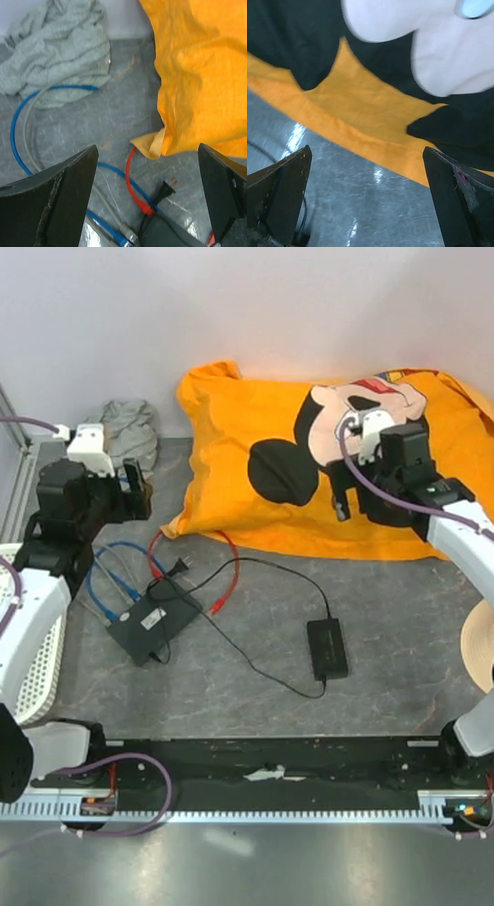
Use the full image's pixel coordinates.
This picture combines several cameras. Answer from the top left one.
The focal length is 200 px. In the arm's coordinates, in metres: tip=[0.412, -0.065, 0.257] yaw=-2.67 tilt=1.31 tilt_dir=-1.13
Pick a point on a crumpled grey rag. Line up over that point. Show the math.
Crumpled grey rag: at (54, 51)
Where the gripper would land: (133, 189)
Error right in the picture ~ -0.163 m
Error up in the picture ~ 0.240 m
Picture right, in the arm's axes = (cos(yaw), sin(yaw)) = (cos(-2.67), sin(-2.67)) = (-0.891, -0.454)
Picture up, in the arm's axes = (-sin(yaw), cos(yaw)) = (0.454, -0.891)
Move = error right * picture right + error up * picture up = -0.163 * (-0.891, -0.454) + 0.240 * (0.454, -0.891) = (0.254, -0.140) m
New position = tip + move = (0.412, -0.065) + (0.254, -0.140) = (0.666, -0.205) m
Distance to move = sqrt(0.254**2 + (-0.140)**2) = 0.290 m
Lined up to begin with (within 0.02 m)? 0.290 >= 0.02, so no
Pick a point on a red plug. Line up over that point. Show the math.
Red plug: at (148, 208)
Where the gripper would land: (133, 189)
Error right in the picture ~ 0.023 m
Error up in the picture ~ -0.032 m
Picture right, in the arm's axes = (cos(yaw), sin(yaw)) = (cos(-2.67), sin(-2.67)) = (-0.891, -0.454)
Picture up, in the arm's axes = (-sin(yaw), cos(yaw)) = (0.454, -0.891)
Move = error right * picture right + error up * picture up = 0.023 * (-0.891, -0.454) + (-0.032) * (0.454, -0.891) = (-0.035, 0.018) m
New position = tip + move = (0.412, -0.065) + (-0.035, 0.018) = (0.377, -0.047) m
Distance to move = sqrt((-0.035)**2 + 0.018**2) = 0.039 m
Lined up to begin with (within 0.02 m)? 0.039 >= 0.02, so no
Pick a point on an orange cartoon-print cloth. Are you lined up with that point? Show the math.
Orange cartoon-print cloth: at (213, 82)
Where the gripper would land: (133, 189)
Error right in the picture ~ 0.116 m
Error up in the picture ~ 0.148 m
Picture right, in the arm's axes = (cos(yaw), sin(yaw)) = (cos(-2.67), sin(-2.67)) = (-0.891, -0.454)
Picture up, in the arm's axes = (-sin(yaw), cos(yaw)) = (0.454, -0.891)
Move = error right * picture right + error up * picture up = 0.116 * (-0.891, -0.454) + 0.148 * (0.454, -0.891) = (-0.036, -0.185) m
New position = tip + move = (0.412, -0.065) + (-0.036, -0.185) = (0.376, -0.250) m
Distance to move = sqrt((-0.036)**2 + (-0.185)**2) = 0.188 m
Lined up (within 0.02 m)? 0.188 >= 0.02, so no
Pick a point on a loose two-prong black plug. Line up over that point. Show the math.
Loose two-prong black plug: at (165, 191)
Where the gripper would land: (133, 189)
Error right in the picture ~ 0.055 m
Error up in the picture ~ -0.004 m
Picture right, in the arm's axes = (cos(yaw), sin(yaw)) = (cos(-2.67), sin(-2.67)) = (-0.891, -0.454)
Picture up, in the arm's axes = (-sin(yaw), cos(yaw)) = (0.454, -0.891)
Move = error right * picture right + error up * picture up = 0.055 * (-0.891, -0.454) + (-0.004) * (0.454, -0.891) = (-0.051, -0.021) m
New position = tip + move = (0.412, -0.065) + (-0.051, -0.021) = (0.361, -0.086) m
Distance to move = sqrt((-0.051)**2 + (-0.021)**2) = 0.055 m
Lined up to begin with (within 0.02 m)? 0.055 >= 0.02, so no
